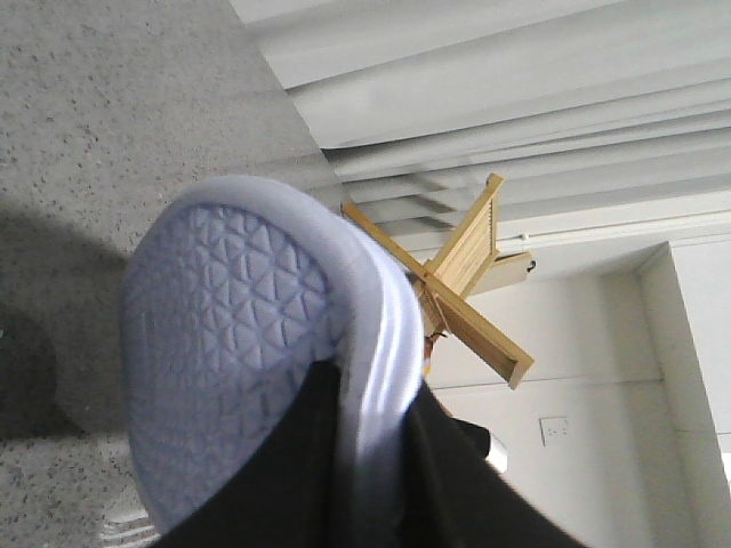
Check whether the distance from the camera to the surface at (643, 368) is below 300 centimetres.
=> Yes.
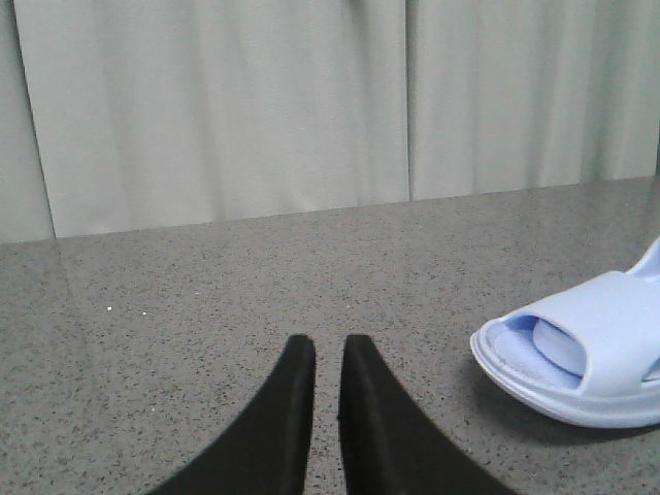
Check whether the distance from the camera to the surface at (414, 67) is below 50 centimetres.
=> No.
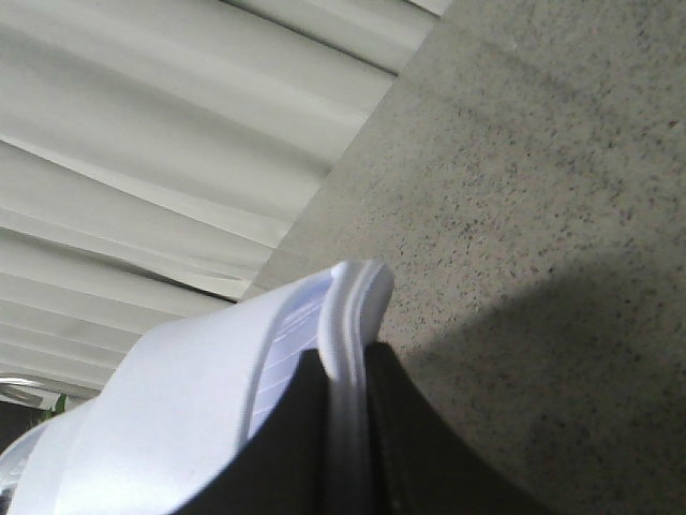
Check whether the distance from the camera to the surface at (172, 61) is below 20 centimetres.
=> No.
